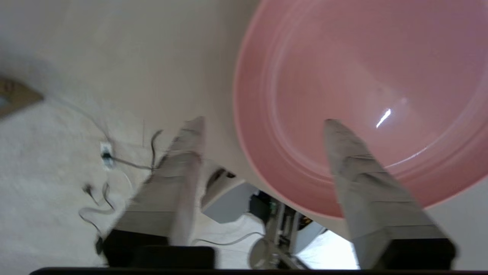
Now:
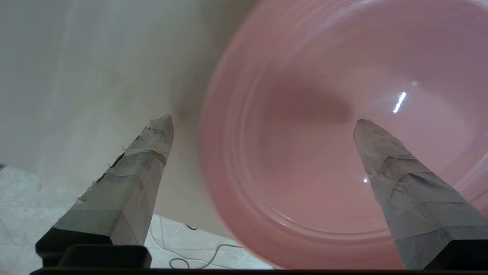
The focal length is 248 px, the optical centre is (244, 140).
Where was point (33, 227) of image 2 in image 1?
[6, 196]
